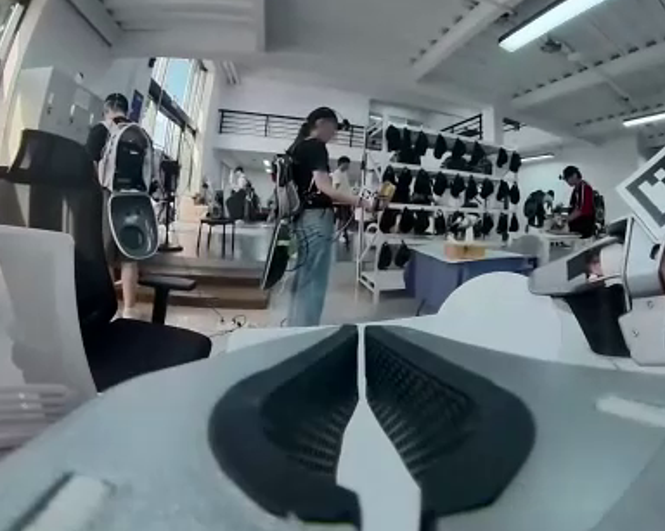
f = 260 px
From where the picture was taken, the point at (537,35) is about 1.23 m away.
From where the picture was taken, the point at (239,262) is about 2.92 m away.
From where the picture was taken, the point at (387,19) is about 1.83 m away.
From where the picture was taken, the point at (267,2) is about 1.64 m away.
From where the picture was taken, the point at (482,4) is about 1.32 m away.
From where the picture was taken, the point at (317,40) is about 2.27 m away.
Looking through the camera, the point at (477,177) is about 2.64 m away.
